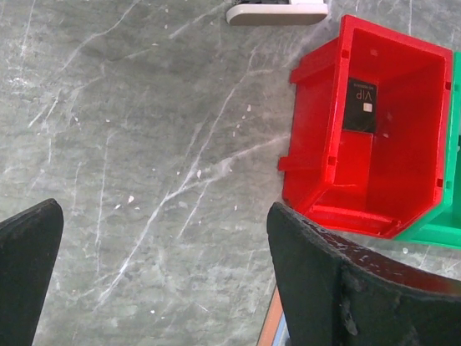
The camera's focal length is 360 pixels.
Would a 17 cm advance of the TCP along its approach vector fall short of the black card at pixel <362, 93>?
Yes
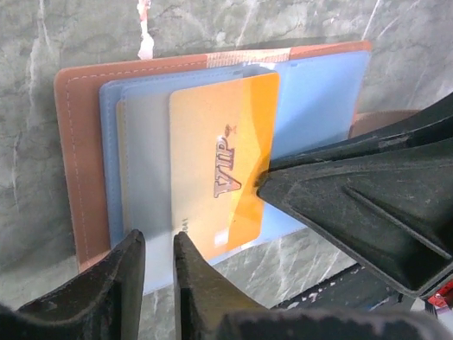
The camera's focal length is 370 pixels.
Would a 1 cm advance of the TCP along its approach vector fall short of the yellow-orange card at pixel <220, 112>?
Yes
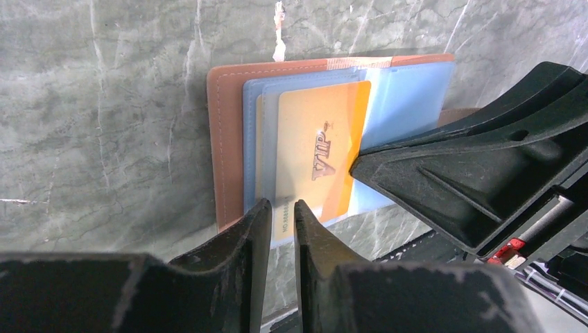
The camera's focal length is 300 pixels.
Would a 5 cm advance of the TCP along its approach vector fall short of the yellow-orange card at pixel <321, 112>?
No
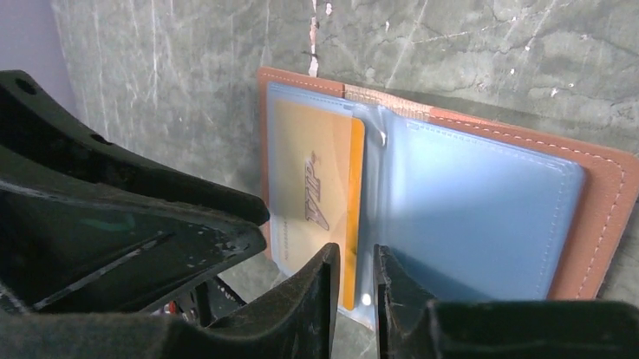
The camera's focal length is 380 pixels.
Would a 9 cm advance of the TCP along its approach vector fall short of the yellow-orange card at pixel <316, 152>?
No
